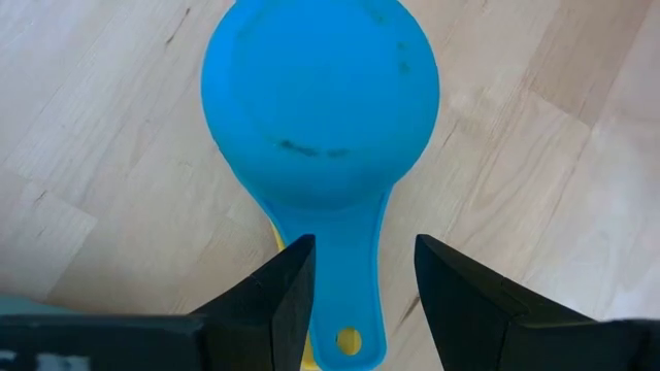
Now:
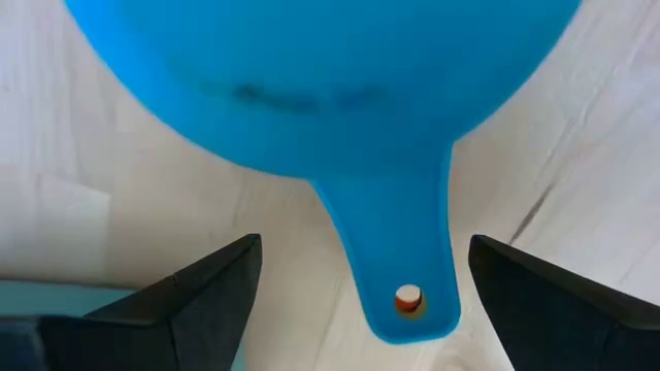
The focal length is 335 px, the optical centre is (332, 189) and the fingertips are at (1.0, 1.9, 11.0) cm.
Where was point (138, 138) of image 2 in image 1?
[147, 182]
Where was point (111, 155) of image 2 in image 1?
[117, 190]
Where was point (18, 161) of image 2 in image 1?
[35, 176]
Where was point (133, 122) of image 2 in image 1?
[149, 169]
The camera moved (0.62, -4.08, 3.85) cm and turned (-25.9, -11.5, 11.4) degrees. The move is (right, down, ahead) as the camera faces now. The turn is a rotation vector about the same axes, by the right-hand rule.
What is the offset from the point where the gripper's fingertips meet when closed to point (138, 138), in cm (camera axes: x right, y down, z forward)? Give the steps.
In image 1: (147, 182)
Lens distortion: small
Corrected for the turn = (147, 182) rotated by (25.9, 11.5, -11.4) degrees = (202, 59)
Parallax in y = 59 - 138 = -79 px
Pixels from centre = 59 - 189 = -130 px
Depth = (focal length · move down - pixels from centre · move ahead) / parallax = (335 · (-4.08) - (-130) · 3.85) / (-79) = (-1366.8 - (-500.5)) / (-79) = -866.3 / (-79) = 11.0 cm
Right of the camera = (x - centre x) · depth / focal length = (138 - 332) · 11.0 / 335 = -6.4 cm
Down from the camera = (y - centre y) · depth / focal length = (138 - 189) · 11.0 / 335 = -1.7 cm
From the fingertips = (right, down, depth) - fingertips = (-6.4, -1.7, 11.0) - (1.0, 1.9, 11.0) = (-7.4, -3.6, 0.0) cm
Would closing now pinch that exact spot? no
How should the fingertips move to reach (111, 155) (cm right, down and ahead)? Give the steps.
In image 1: (117, 190)
Lens distortion: small
Corrected for the turn = (117, 190) rotated by (25.9, 11.5, -11.4) degrees = (180, 74)
Parallax in y = 74 - 155 = -81 px
Pixels from centre = 74 - 189 = -115 px
Depth = (focal length · move down - pixels from centre · move ahead) / parallax = (335 · (-4.08) - (-115) · 3.85) / (-81) = (-1366.8 - (-442.75)) / (-81) = -924.05 / (-81) = 11.4 cm
Right of the camera = (x - centre x) · depth / focal length = (111 - 332) · 11.4 / 335 = -7.5 cm
Down from the camera = (y - centre y) · depth / focal length = (155 - 189) · 11.4 / 335 = -1.2 cm
From the fingertips = (right, down, depth) - fingertips = (-7.5, -1.2, 11.4) - (1.0, 1.9, 11.0) = (-8.5, -3.1, 0.4) cm
Would closing now pinch that exact spot? no
